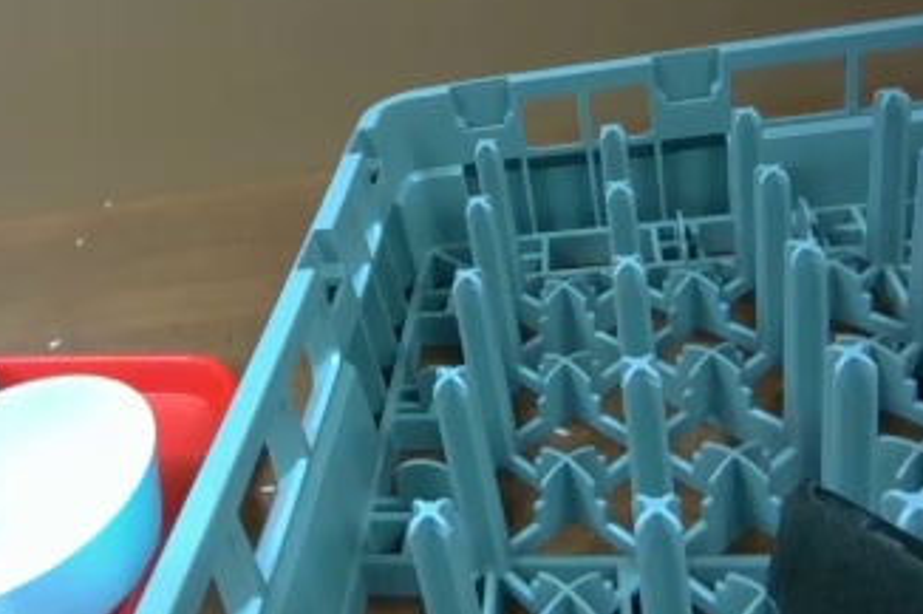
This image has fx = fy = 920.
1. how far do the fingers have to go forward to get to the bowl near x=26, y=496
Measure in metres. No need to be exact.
about 0.23 m
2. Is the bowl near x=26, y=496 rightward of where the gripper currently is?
nope
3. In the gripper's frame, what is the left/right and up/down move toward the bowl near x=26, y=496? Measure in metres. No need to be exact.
left 0.13 m / down 0.20 m
